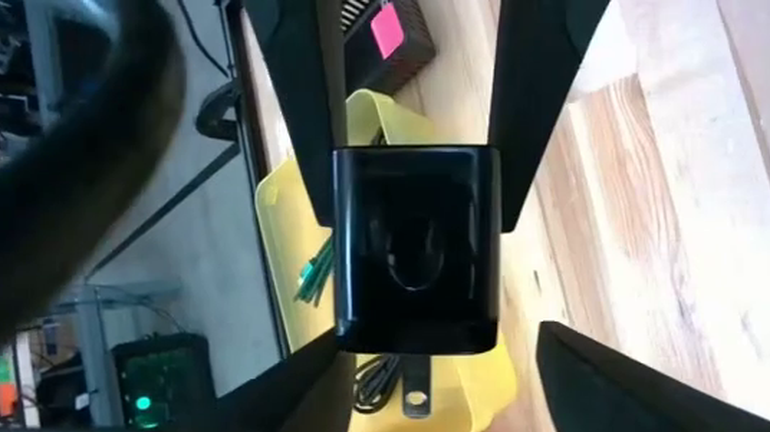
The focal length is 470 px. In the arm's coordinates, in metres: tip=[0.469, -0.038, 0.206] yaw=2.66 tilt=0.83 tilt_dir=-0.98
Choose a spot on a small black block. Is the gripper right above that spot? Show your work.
Small black block: at (417, 246)
Going straight down, the gripper lands at: (685, 299)
Gap right in the image ≈ 0.013 m (as if seen from straight overhead; perspective puts the point's pixel left of the landing spot)
Gap up in the image ≈ 0.022 m
Image right, in the arm's axes = (cos(yaw), sin(yaw)) = (cos(2.66), sin(2.66)) = (-0.886, 0.463)
Image up, in the arm's axes = (-sin(yaw), cos(yaw)) = (-0.463, -0.886)
Move = gap right × image right + gap up × image up = 0.013 × (-0.886, 0.463) + 0.022 × (-0.463, -0.886) = (-0.022, -0.013) m
New position = tip + move = (0.469, -0.038) + (-0.022, -0.013) = (0.447, -0.051) m
Length of the move = √((-0.022)² + (-0.013)²) = 0.026 m
Lined up (within 0.02 m)? 0.026 ≥ 0.02, so no
